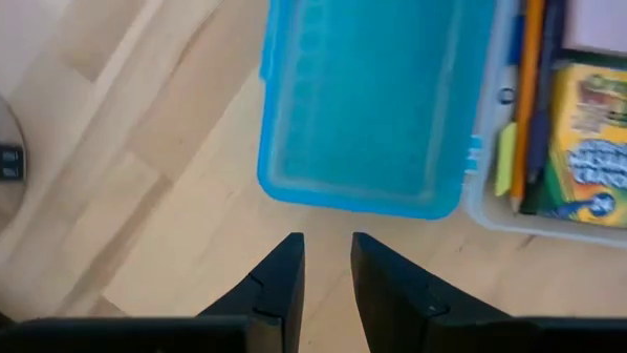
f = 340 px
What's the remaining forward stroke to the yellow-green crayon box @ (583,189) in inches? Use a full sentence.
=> The axial distance from the jaws to the yellow-green crayon box is 4.1 inches.
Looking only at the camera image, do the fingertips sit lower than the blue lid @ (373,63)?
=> Yes.
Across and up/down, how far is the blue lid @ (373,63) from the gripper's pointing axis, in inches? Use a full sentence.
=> The in-plane displacement from the gripper axis to the blue lid @ (373,63) amounts to 1.8 inches right and 2.3 inches up.
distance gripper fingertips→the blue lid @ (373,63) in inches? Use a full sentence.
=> The separation between the fingertips and the blue lid measures 7.1 inches.
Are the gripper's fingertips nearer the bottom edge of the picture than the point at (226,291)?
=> No.
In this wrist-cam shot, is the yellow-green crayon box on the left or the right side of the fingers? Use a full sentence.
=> Aligning the TCP with the yellow-green crayon box requires a shift to the right.
